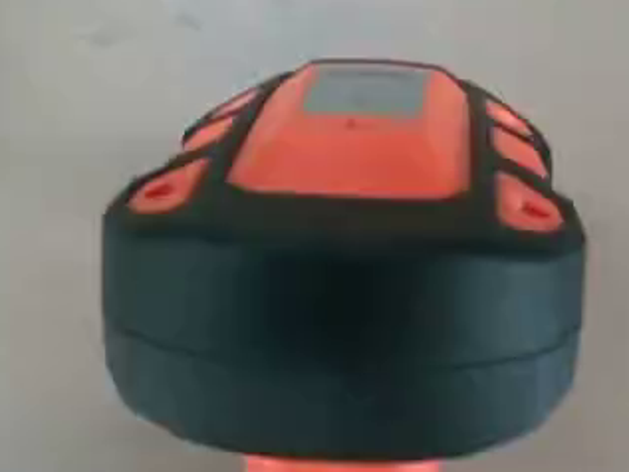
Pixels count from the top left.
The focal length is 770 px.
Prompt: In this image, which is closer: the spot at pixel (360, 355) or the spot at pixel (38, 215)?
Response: The spot at pixel (360, 355)

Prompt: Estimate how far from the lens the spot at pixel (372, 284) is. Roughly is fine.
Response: 71 mm

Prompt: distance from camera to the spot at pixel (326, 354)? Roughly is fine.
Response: 71 mm

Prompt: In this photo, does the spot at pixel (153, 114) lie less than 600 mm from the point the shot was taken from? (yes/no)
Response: Yes

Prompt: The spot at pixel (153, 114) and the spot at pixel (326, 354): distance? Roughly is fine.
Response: 290 mm

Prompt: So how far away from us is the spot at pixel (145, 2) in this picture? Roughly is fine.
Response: 337 mm

